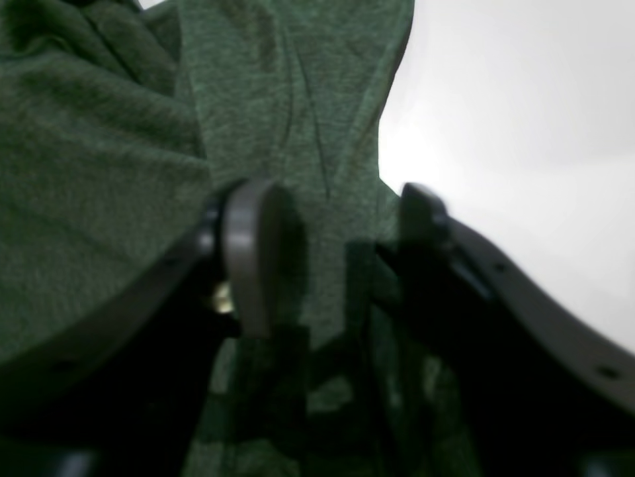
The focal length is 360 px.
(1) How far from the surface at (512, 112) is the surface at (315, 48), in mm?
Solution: About 71 mm
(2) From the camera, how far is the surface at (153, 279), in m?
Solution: About 0.076 m
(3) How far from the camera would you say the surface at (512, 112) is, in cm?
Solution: About 12.2 cm
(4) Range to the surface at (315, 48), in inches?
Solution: About 4.7 in
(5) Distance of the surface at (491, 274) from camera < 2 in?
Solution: No
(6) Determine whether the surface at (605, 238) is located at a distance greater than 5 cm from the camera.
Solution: Yes
